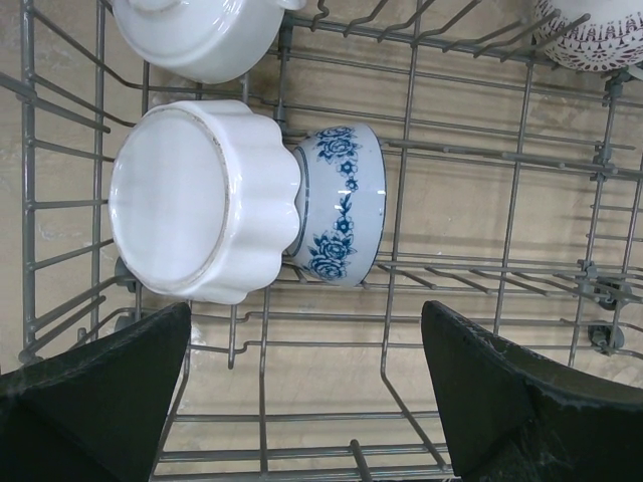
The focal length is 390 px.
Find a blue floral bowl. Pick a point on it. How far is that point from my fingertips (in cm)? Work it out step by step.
Where the fingertips would meet: at (304, 310), depth ≈ 14.8 cm
Blue floral bowl: at (340, 203), depth ≈ 23.0 cm
Forward = object depth − fingertip depth = 23.0 − 14.8 = 8.2 cm
Right of the fingertips ≈ 1.6 cm
Down from the fingertips ≈ -4.9 cm
Straight-line distance = √(forward² + right² + down²) = √(8.2² + 1.6² + (-4.9)²) = 9.7 cm
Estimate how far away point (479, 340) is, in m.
0.10
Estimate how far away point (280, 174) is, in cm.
23.1
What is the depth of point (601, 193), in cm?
38.9
